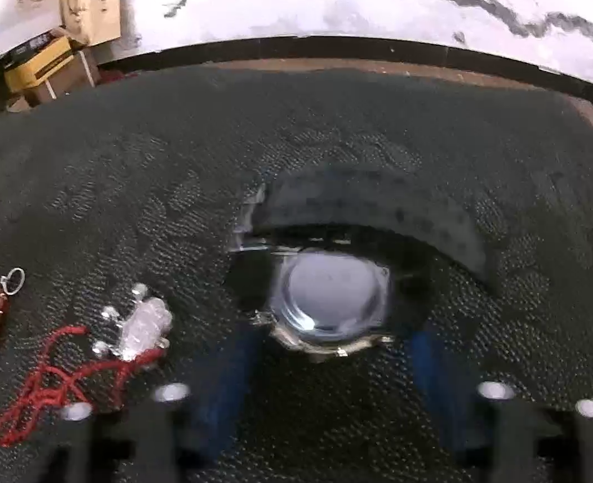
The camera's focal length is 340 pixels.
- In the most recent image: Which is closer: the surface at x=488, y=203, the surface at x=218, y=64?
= surface at x=488, y=203
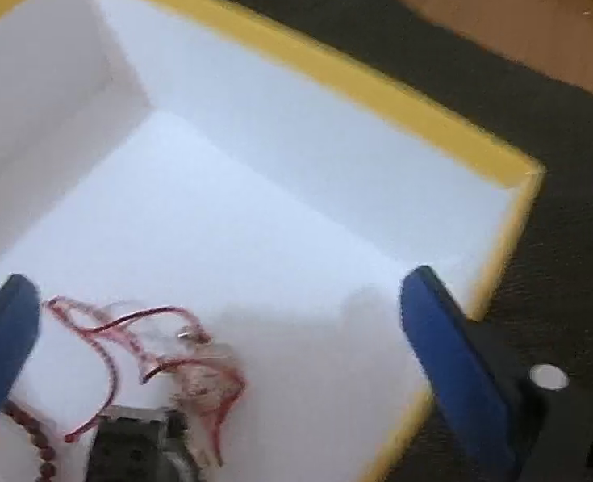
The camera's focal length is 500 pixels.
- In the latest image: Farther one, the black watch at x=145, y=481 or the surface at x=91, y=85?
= surface at x=91, y=85
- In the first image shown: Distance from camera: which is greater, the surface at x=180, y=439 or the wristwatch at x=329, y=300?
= wristwatch at x=329, y=300
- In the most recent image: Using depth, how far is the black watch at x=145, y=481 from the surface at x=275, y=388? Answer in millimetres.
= 84
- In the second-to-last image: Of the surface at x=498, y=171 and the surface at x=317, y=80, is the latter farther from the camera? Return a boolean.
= true
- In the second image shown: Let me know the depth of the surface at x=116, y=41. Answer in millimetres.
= 241
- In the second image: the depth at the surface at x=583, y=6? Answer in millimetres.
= 1068
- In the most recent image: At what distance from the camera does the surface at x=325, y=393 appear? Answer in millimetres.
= 216
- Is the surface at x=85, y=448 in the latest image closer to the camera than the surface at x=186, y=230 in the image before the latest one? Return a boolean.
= false
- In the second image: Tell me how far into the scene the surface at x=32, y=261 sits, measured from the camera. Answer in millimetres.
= 233
